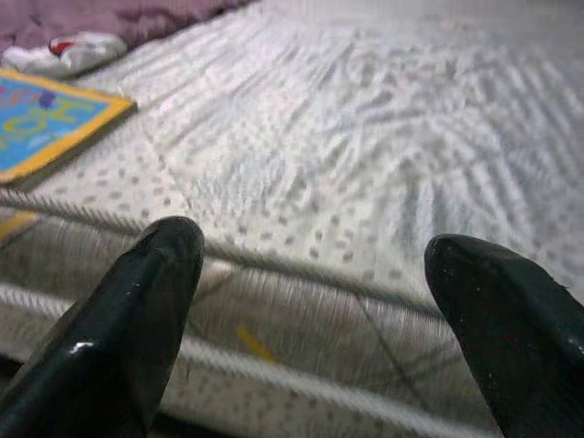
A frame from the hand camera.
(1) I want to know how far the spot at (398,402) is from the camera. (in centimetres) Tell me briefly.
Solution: Somewhere near 23.0 centimeters.
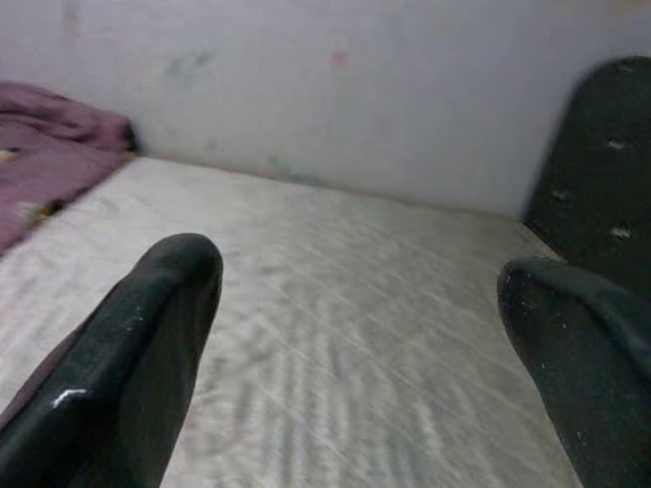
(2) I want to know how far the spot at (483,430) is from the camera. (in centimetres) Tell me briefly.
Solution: Somewhere near 66.7 centimeters.
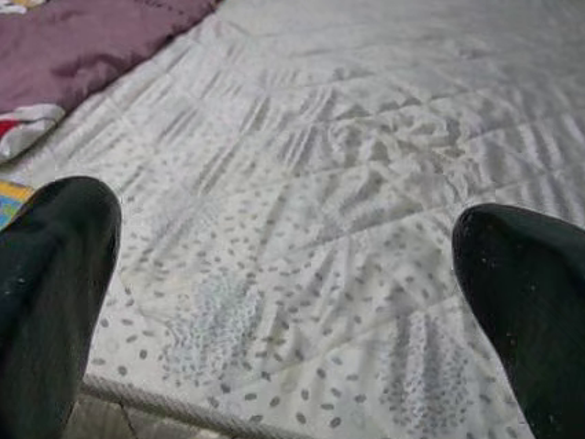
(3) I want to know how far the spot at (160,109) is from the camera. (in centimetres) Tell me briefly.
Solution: Somewhere near 67.5 centimeters.
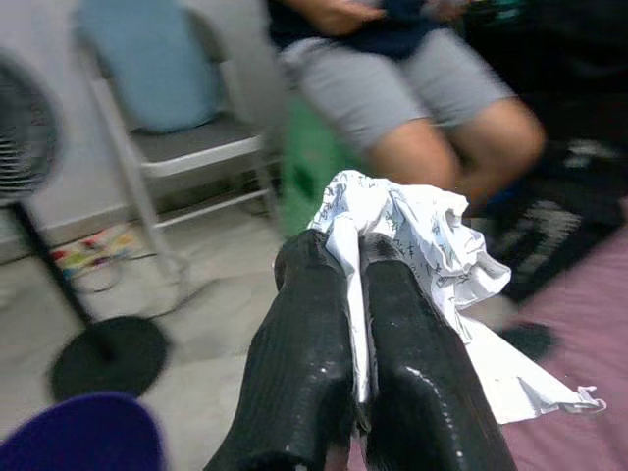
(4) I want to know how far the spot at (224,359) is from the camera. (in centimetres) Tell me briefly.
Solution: Somewhere near 101.9 centimeters.
